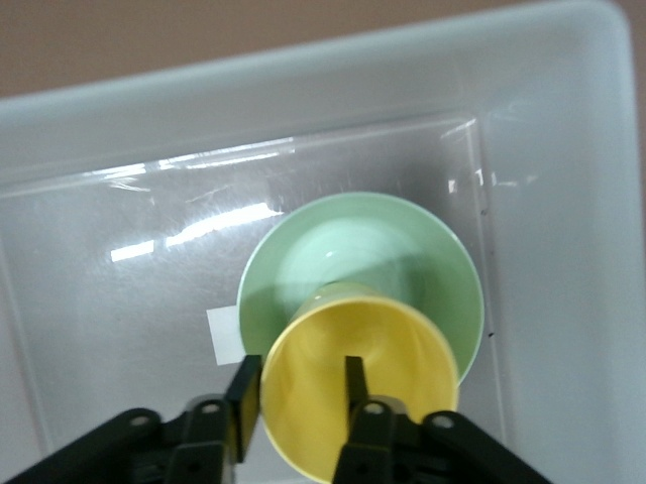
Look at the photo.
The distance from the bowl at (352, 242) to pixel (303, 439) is 108 mm.
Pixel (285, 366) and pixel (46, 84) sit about 209 mm from each other.
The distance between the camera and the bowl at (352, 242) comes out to 227 mm.
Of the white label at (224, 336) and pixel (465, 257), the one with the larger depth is the white label at (224, 336).
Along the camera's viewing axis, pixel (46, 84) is 222 mm out.
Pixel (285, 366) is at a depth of 178 mm.
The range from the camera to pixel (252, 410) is 145 mm.
